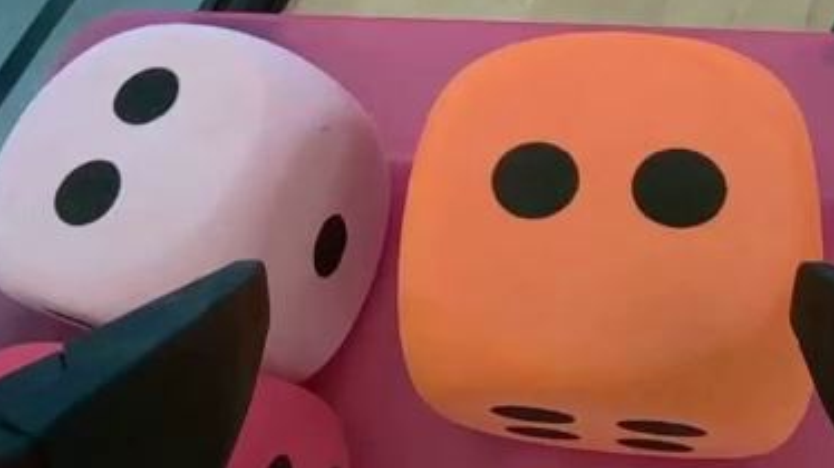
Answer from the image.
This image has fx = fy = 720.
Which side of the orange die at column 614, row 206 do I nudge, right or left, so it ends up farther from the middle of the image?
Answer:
Left.
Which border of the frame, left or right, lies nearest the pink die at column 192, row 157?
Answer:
Left.
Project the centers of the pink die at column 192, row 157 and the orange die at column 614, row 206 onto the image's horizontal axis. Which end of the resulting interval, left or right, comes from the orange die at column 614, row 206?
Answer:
Right.
